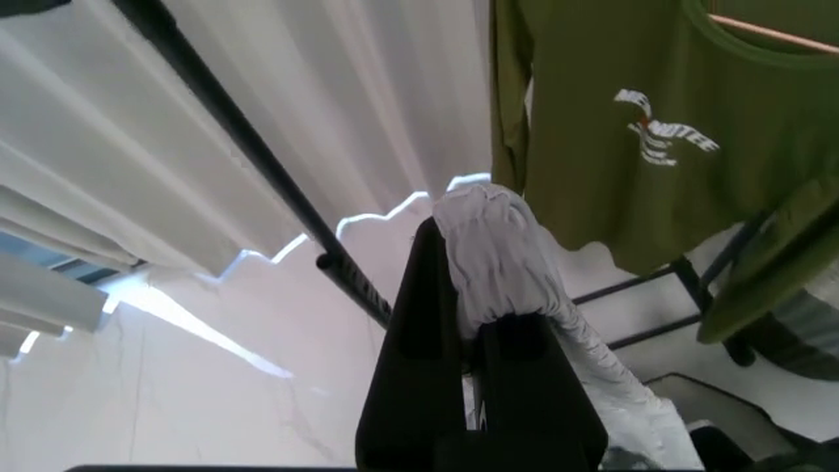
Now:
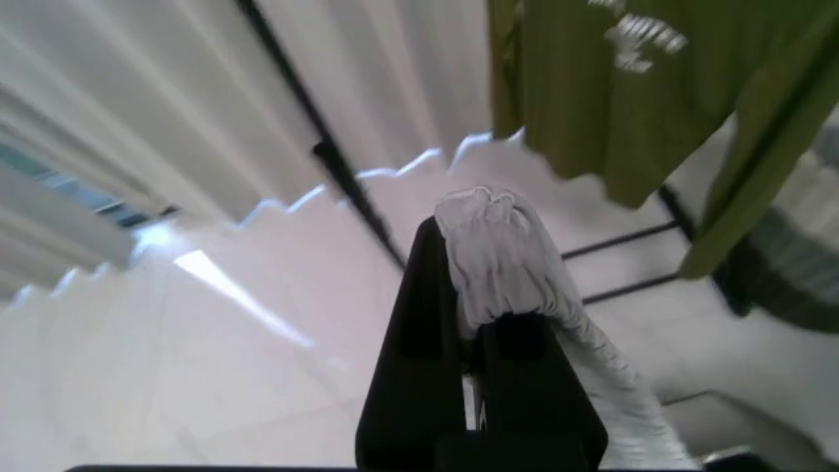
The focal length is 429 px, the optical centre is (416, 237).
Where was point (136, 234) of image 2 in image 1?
[104, 289]
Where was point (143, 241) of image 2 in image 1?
[113, 297]
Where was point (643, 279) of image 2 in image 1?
[650, 328]
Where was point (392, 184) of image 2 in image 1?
[380, 226]
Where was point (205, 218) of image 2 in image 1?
[181, 270]
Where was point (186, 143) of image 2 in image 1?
[158, 201]
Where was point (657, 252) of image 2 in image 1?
[657, 297]
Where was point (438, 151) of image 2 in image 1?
[426, 193]
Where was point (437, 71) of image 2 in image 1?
[424, 118]
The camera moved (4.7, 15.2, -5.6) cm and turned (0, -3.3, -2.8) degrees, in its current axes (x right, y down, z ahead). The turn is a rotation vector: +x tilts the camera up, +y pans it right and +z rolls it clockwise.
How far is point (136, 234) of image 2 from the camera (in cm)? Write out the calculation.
In image 1: (104, 289)
Lens distortion: small
Without the rotation = (104, 289) rotated by (0, 3.3, 2.8) degrees = (138, 273)
Parallax in y = 273 - 234 = 39 px
Pixels from centre = 273 - 237 = 36 px
Depth = (focal length * move down - pixels from centre * move ahead) / parallax = (429 * 15.2 - 36 * (-5.6)) / 39 = (6520.8 - (-201.6)) / 39 = 6722.4 / 39 = 172.4 cm
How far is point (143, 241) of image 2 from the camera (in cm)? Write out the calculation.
In image 1: (113, 297)
Lens distortion: small
Without the rotation = (113, 297) rotated by (0, 3.3, 2.8) degrees = (146, 281)
Parallax in y = 281 - 241 = 40 px
Pixels from centre = 281 - 237 = 44 px
Depth = (focal length * move down - pixels from centre * move ahead) / parallax = (429 * 15.2 - 44 * (-5.6)) / 40 = (6520.8 - (-246.4)) / 40 = 6767.2 / 40 = 169.2 cm
